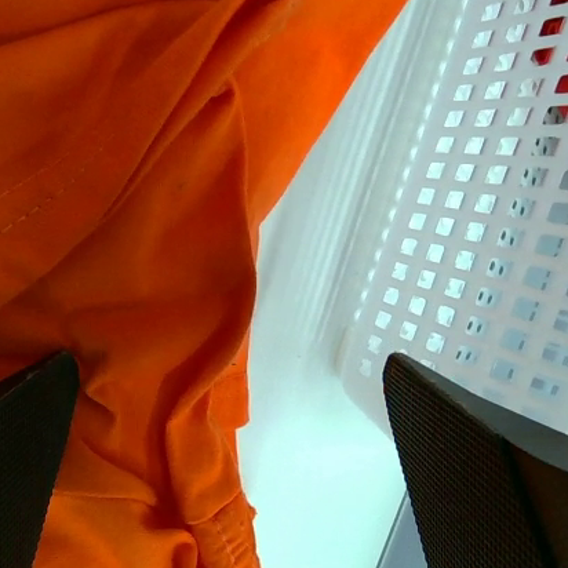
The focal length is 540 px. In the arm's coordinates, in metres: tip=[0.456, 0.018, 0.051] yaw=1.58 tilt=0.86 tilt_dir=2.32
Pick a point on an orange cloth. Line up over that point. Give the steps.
Orange cloth: pixel (46, 157)
Where the gripper would land: (203, 351)
Gap right in the image ~ -0.034 m
Gap up in the image ~ 0.055 m
Image right, in the arm's axes = (cos(yaw), sin(yaw)) = (cos(1.58), sin(1.58)) = (-0.009, 1.000)
Image up, in the arm's axes = (-sin(yaw), cos(yaw)) = (-1.000, -0.009)
Move = gap right * image right + gap up * image up = -0.034 * (-0.009, 1.000) + 0.055 * (-1.000, -0.009) = (-0.055, -0.034) m
Target = tip + move = (0.456, 0.018) + (-0.055, -0.034) = (0.401, -0.016) m
Length of the move = sqrt((-0.055)**2 + (-0.034)**2) = 0.065 m
Lined up before moving (within 0.02 m)? 0.065 >= 0.02, so no
